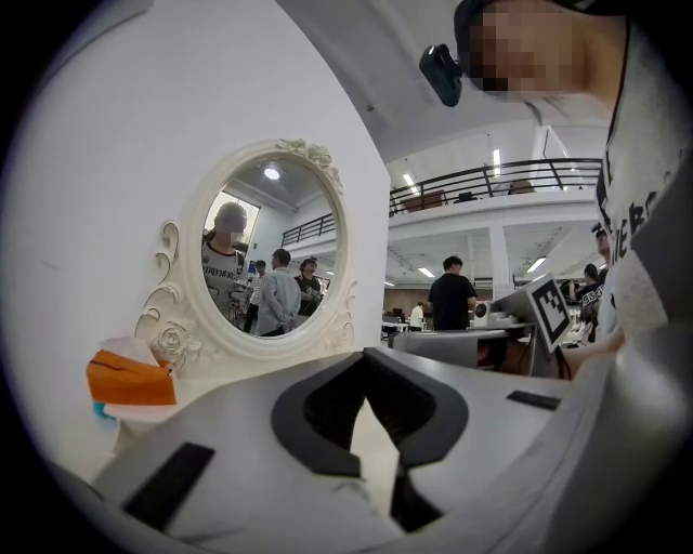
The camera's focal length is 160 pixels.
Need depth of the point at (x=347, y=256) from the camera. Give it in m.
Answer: 0.646m
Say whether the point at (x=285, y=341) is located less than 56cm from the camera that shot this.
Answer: yep
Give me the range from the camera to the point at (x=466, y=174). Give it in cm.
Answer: 255.4cm
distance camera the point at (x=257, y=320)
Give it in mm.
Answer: 392mm
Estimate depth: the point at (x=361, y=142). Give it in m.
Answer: 0.791m
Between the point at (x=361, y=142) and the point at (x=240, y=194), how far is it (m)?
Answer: 0.773m
